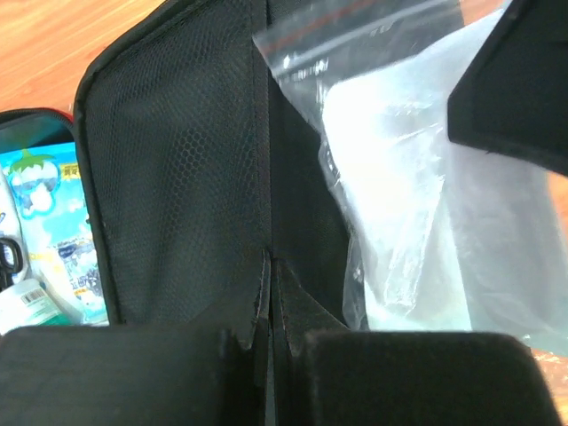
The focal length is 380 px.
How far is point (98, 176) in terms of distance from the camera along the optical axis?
0.231 meters

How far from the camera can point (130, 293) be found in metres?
0.226

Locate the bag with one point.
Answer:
(413,204)

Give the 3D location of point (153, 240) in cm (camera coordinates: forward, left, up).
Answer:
(20.7, 7.1, -1.5)

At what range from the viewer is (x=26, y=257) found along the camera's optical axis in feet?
1.073

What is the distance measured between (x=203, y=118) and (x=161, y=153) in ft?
0.106

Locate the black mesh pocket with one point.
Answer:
[173,177]

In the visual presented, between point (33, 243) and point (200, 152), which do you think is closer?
point (200, 152)

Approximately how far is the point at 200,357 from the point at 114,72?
0.225 meters

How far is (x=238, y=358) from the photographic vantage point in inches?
1.63

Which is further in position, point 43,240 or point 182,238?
point 43,240

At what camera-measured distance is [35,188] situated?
0.319 m

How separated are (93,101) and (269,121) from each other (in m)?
0.130

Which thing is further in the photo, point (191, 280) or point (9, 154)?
point (9, 154)

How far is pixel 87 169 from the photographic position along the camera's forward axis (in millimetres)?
234

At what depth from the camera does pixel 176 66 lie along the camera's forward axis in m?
0.191

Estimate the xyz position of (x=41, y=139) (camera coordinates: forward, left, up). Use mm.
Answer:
(306, 199, 60)

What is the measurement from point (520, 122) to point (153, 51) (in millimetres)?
179

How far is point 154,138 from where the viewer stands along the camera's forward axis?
0.199 meters
